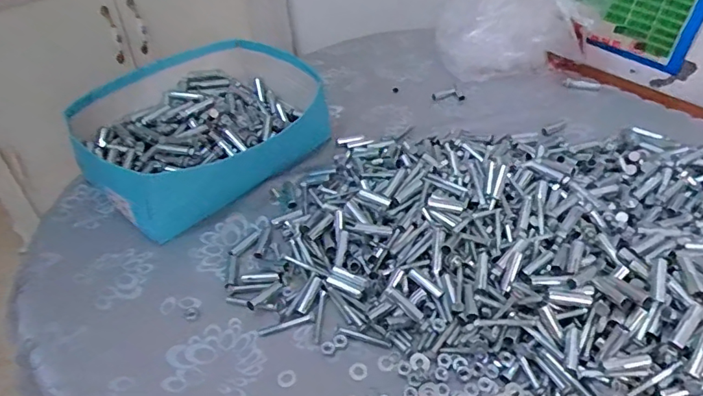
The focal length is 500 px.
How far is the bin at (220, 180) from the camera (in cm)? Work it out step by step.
Endpoints: (94, 186), (301, 60)
True span ~ 32.5 cm
Apparent span = sqrt((301 - 94)**2 + (186 - 60)**2) = 242 px
Depth = focal length * true span / apparent span = 500 * 32.5 / 242 = 67.1 cm
